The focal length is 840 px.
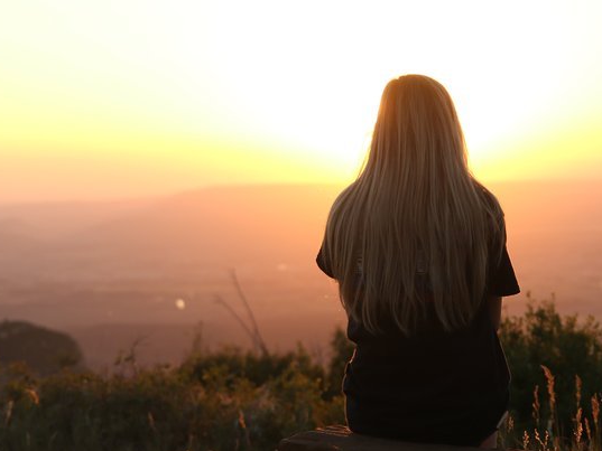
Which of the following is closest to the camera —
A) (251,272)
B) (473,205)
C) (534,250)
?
(473,205)

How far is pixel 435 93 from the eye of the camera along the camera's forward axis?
3.74 m

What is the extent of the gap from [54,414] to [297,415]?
2.16 meters

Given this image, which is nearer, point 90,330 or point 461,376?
point 461,376

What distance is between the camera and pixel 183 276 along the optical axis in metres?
79.2

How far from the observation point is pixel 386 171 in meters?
3.74

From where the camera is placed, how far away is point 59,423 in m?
7.45

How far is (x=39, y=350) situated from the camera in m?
20.4

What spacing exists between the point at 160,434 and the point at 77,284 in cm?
7448

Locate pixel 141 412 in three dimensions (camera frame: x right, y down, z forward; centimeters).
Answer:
(-143, 168, 757)

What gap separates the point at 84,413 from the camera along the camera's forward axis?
7.48 meters

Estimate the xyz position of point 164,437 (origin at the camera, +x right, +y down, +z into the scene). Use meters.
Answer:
(-1.19, 1.84, 7.34)

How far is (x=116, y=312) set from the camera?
59.9m

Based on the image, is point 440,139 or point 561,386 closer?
point 440,139

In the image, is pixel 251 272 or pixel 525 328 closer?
pixel 525 328

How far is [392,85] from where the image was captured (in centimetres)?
384

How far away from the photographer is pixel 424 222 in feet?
12.0

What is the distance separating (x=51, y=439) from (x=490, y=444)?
4.45 m

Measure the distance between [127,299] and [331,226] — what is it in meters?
64.2

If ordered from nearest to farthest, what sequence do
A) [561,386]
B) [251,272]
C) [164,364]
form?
[561,386] < [164,364] < [251,272]

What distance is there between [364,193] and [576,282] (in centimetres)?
3818

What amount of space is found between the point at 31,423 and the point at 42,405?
0.99 feet

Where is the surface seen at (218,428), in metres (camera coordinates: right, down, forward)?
(-0.73, 1.78, 7.39)
